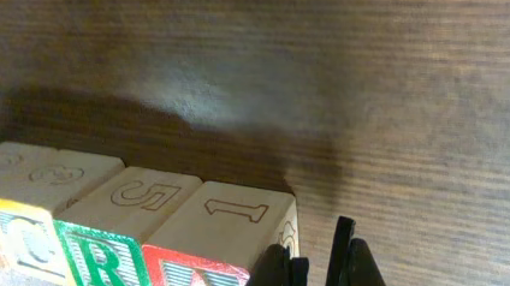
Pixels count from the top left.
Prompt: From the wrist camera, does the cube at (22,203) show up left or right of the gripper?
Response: Left

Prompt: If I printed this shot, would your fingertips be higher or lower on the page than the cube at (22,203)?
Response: Lower

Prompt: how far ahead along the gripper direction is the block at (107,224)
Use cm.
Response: 1.0 centimeters

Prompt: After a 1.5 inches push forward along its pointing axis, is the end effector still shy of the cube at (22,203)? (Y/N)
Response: N

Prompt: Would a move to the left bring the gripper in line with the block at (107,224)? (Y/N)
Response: Y

